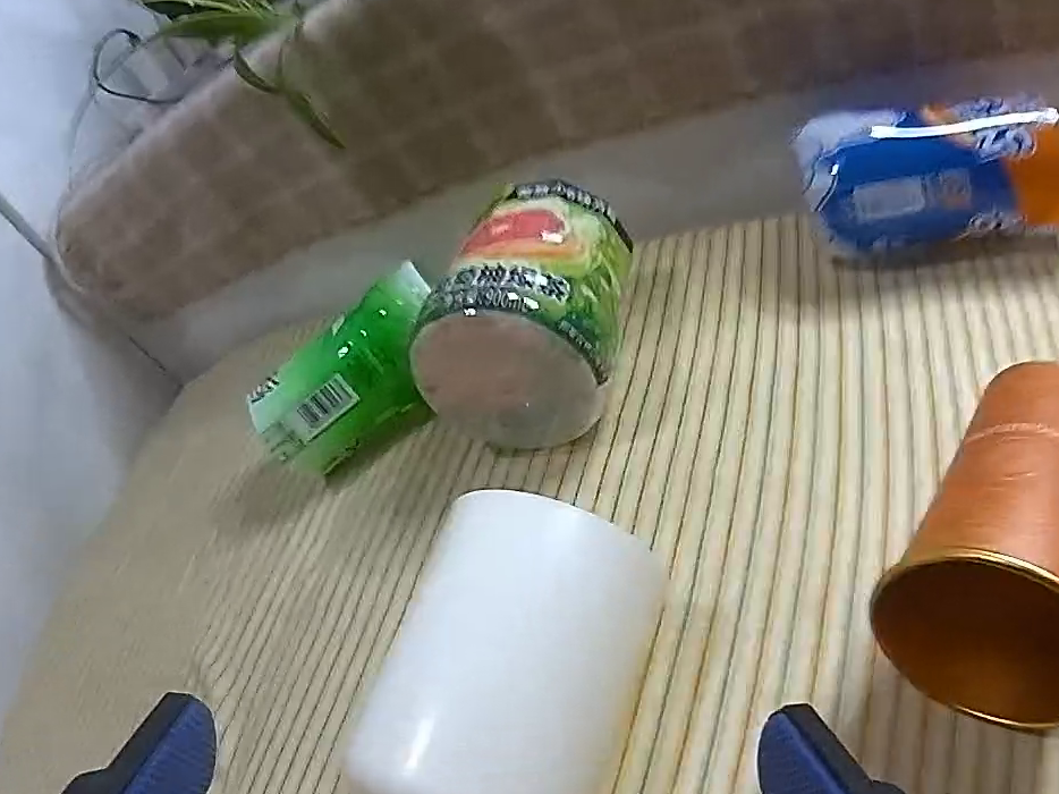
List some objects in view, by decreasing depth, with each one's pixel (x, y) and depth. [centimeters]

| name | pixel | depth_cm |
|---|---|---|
| green plastic package | [352, 387] | 33.6 |
| green labeled jar | [516, 347] | 25.3 |

